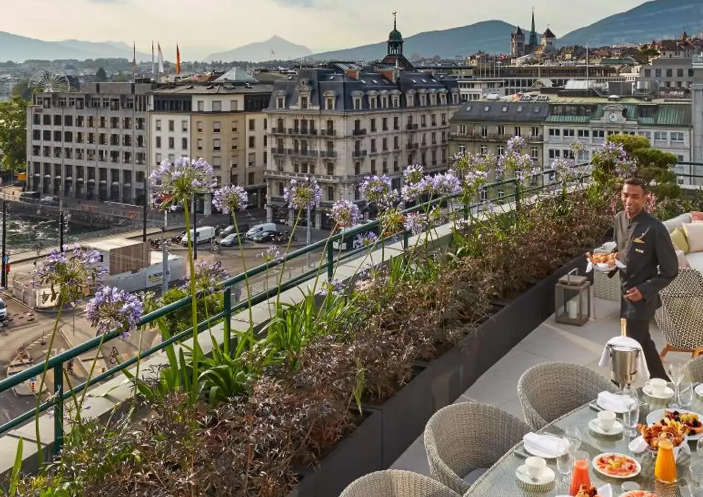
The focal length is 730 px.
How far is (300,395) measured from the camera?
11.5 ft

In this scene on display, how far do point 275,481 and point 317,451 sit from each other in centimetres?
45

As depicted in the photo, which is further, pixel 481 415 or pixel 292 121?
pixel 292 121

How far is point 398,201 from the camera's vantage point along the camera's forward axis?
5744 millimetres

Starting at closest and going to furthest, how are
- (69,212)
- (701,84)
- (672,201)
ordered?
(672,201), (701,84), (69,212)

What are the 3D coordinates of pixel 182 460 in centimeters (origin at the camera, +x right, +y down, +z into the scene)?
(-62, 80, 287)

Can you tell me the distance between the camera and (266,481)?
10.0ft

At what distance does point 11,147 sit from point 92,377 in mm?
73493

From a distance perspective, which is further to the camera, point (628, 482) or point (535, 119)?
point (535, 119)

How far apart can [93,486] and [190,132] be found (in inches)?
2339

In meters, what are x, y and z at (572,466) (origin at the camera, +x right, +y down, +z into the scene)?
(0.80, 0.79, 2.56)

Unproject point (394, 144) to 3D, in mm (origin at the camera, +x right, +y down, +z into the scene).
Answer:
(3600, -8290, 59087)

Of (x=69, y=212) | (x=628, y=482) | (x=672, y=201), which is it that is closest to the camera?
(x=628, y=482)

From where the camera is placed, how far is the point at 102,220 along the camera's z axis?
6180cm

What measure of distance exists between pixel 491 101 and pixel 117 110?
103 ft

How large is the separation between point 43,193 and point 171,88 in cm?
1388

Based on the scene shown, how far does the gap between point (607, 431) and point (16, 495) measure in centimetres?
211

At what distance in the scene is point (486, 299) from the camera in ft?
18.7

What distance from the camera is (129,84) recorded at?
68.6m

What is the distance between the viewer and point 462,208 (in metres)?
6.99

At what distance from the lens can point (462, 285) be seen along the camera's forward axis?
5592mm

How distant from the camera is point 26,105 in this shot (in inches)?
2723

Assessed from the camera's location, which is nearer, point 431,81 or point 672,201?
point 672,201
